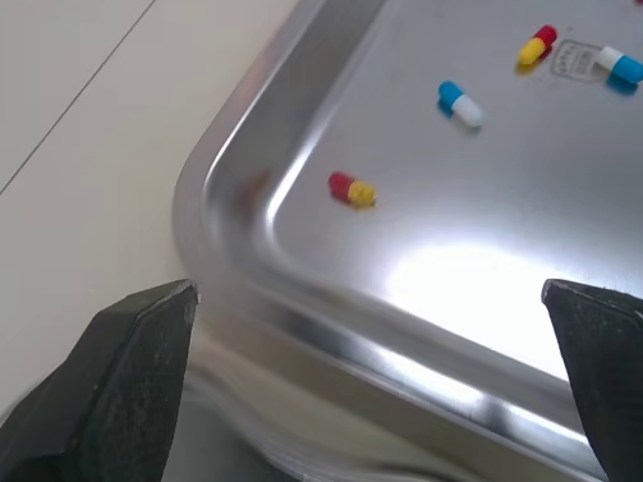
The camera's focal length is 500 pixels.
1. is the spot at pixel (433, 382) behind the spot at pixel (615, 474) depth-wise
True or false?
True
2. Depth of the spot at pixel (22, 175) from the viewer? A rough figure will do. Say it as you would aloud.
Twenty-four centimetres
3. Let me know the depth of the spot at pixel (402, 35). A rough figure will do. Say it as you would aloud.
Twenty-one centimetres
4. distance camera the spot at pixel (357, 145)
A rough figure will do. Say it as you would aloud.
Nineteen centimetres
